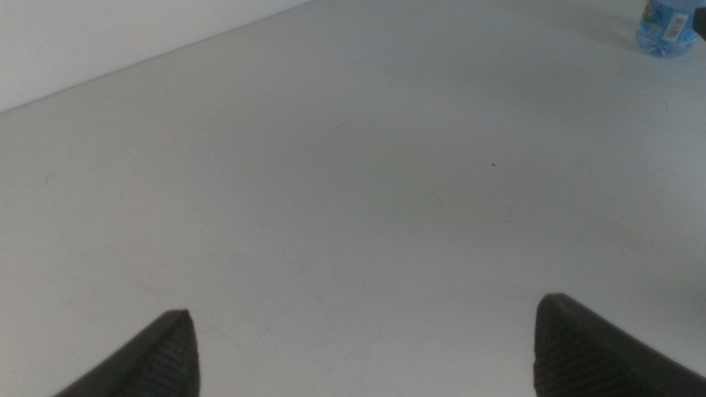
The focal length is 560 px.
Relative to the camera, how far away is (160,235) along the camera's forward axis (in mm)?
474

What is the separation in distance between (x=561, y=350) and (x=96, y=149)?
0.530 m

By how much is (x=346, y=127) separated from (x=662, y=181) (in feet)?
0.994

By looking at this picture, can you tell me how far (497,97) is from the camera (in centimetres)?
60.6

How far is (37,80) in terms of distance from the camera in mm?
569

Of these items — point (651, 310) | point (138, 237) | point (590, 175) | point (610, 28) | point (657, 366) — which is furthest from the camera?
point (610, 28)

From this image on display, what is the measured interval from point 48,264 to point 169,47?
290 mm

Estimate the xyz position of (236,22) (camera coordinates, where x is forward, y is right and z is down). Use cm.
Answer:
(66.4, -13.8, -20.9)

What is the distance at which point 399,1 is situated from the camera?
2.463 feet

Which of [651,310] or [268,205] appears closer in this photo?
[651,310]

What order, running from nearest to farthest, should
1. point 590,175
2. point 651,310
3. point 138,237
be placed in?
point 651,310 → point 138,237 → point 590,175

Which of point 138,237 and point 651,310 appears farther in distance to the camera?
point 138,237

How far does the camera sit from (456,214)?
0.491 metres

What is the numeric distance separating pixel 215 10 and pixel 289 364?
425mm

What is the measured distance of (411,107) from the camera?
596mm

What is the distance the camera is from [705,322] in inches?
16.36

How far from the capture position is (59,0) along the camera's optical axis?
0.531 metres

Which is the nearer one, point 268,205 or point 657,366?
point 657,366

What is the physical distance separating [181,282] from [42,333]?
10.3 centimetres

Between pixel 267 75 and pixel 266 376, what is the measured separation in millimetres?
363

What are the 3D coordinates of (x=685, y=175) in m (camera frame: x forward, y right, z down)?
(0.522, 0.310, -0.022)

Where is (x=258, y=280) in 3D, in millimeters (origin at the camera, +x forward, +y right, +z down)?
(443, -75, 65)

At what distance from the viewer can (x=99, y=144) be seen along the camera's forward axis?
1.799ft
